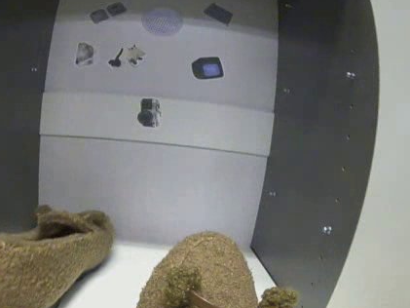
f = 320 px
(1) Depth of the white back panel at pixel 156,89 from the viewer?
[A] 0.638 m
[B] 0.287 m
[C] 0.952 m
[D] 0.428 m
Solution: D
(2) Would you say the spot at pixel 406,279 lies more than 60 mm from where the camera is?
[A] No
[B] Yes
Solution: B
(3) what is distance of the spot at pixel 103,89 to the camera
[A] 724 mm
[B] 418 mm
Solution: B
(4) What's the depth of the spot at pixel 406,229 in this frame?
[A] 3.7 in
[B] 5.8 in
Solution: B
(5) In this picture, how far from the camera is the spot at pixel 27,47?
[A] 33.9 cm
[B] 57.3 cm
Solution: A
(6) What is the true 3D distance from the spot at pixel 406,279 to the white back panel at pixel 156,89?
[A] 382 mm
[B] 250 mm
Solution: A
